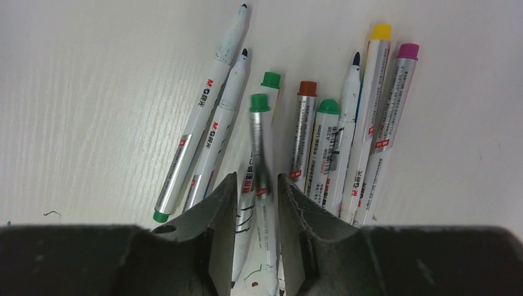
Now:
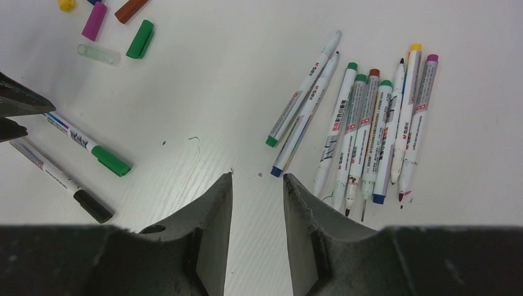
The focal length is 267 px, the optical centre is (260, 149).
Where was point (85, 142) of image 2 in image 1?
out of view
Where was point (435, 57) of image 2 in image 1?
[413, 48]
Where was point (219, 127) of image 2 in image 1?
[83, 194]
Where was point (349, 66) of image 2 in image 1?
[266, 79]
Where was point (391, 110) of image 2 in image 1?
[336, 152]
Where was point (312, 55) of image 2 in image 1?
[204, 60]
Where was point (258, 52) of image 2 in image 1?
[110, 63]
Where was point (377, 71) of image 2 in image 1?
[313, 85]
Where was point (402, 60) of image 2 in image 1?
[357, 58]
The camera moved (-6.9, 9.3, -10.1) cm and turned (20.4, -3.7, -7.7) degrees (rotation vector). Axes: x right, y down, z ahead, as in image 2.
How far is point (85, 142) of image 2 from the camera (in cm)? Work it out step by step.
Match in image 1: out of view, so can't triangulate
Estimated depth ≈ 26.2 cm
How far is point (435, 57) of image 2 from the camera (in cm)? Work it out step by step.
Match in image 1: (413, 48)
Lens distortion: small
Corrected for the turn = (413, 48) rotated by (-20.4, 3.7, 7.7) degrees = (434, 167)
Shift in y = 167 − 57 = 110 px
Pixels from centre = 167 − 149 = 18 px
Depth = (focal length × move down − pixels from centre × move ahead) ÷ shift = (267 × 9.3 − 18 × (-10.1)) ÷ 110 = (2483.1 − (-181.8)) ÷ 110 = 2664.9 ÷ 110 = 24.2 cm
